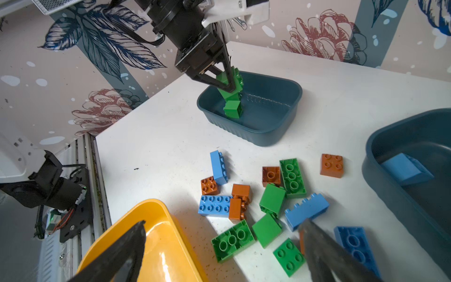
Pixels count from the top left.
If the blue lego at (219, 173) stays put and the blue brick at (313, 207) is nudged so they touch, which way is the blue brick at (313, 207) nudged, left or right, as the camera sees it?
Left.

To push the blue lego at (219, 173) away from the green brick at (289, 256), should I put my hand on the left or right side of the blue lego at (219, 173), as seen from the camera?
Right.

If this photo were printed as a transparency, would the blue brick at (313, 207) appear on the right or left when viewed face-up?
Right.

